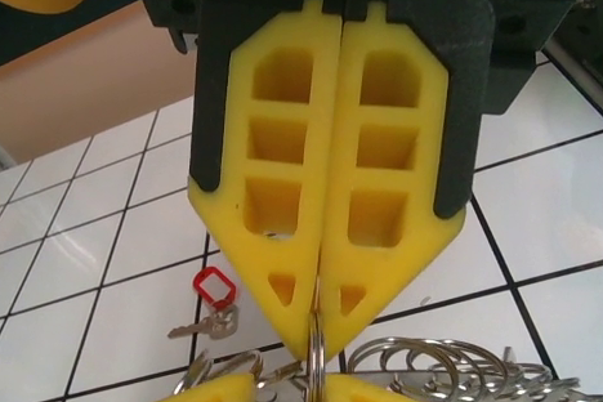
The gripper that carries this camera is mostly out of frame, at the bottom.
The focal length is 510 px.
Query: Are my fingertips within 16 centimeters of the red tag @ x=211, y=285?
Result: no
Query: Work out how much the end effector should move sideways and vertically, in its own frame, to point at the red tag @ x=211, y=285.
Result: left: 5.2 centimeters / down: 14.0 centimeters
